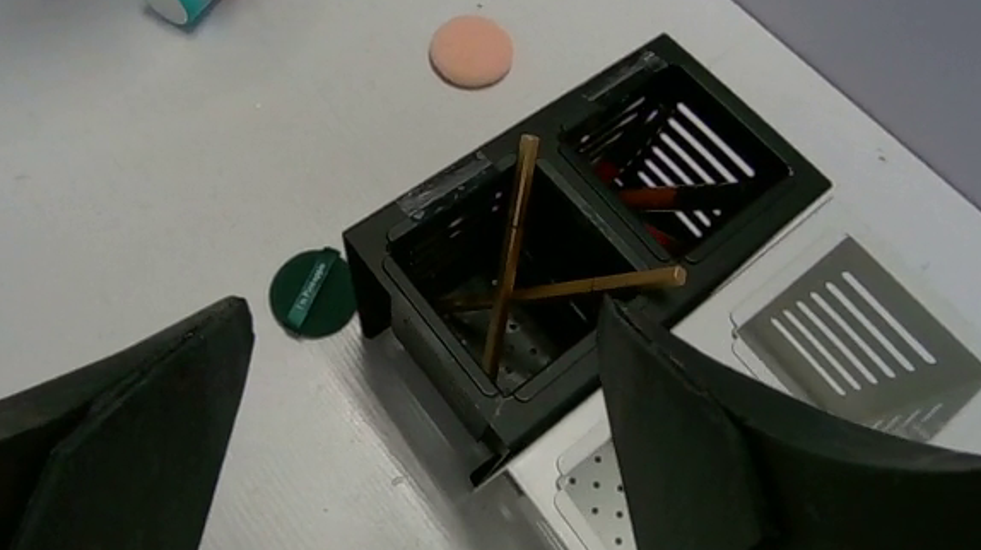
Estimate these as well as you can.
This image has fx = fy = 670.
(1) If this photo were printed mirror-reversed across a two-page spread, which page would the black organizer at (x=653, y=120) be on, right or left?
Solution: Left
(2) If a crop mistakenly cut the part of the black organizer at (x=653, y=120) out of the photo, which half was removed, right or left?
Solution: Right
